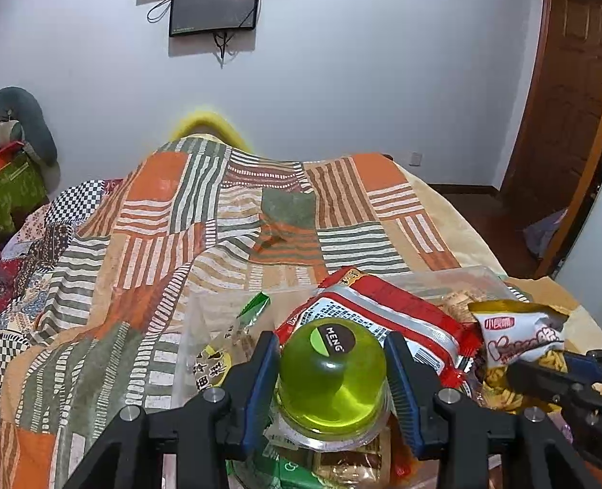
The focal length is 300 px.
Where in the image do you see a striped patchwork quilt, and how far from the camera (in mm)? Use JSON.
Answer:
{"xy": [237, 223], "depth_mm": 487}

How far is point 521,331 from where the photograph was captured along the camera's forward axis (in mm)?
125

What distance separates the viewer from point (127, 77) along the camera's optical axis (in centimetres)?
107.2

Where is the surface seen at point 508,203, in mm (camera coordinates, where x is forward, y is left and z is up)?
(1854, -1587, 353)

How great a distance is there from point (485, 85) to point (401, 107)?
0.69 meters

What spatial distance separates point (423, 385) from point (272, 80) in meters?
1.50

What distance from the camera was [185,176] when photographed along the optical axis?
61.6 cm

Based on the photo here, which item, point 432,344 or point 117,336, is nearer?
point 432,344

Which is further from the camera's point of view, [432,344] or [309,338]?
[432,344]

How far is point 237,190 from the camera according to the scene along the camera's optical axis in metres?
0.55

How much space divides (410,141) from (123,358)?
1.82m

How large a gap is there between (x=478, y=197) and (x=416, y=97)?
0.99 metres

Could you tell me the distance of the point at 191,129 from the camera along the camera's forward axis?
52.45 inches

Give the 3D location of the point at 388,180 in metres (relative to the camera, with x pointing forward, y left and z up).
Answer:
(0.635, -0.194, 0.147)

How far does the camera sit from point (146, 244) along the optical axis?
486mm

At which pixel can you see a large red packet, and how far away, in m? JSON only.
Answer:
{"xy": [381, 319], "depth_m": 0.159}

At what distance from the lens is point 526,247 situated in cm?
143.4

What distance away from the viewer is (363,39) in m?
1.23

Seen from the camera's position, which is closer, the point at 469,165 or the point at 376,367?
the point at 376,367

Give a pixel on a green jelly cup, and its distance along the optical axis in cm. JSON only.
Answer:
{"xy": [333, 381], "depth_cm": 9.5}
